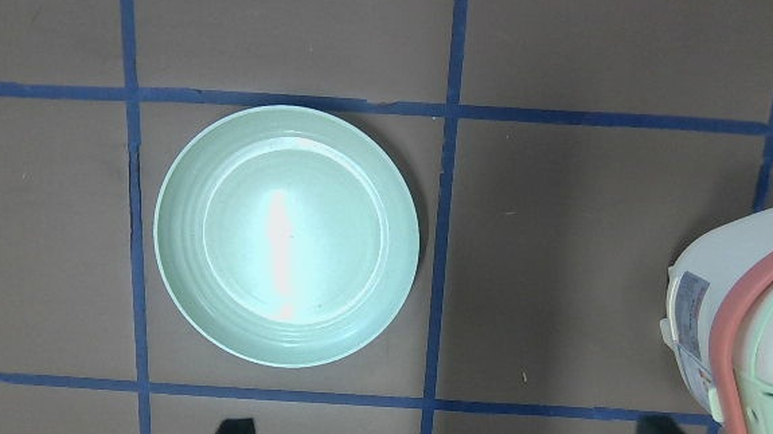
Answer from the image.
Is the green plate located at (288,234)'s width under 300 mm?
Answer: Yes
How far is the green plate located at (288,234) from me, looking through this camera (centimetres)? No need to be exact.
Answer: 49
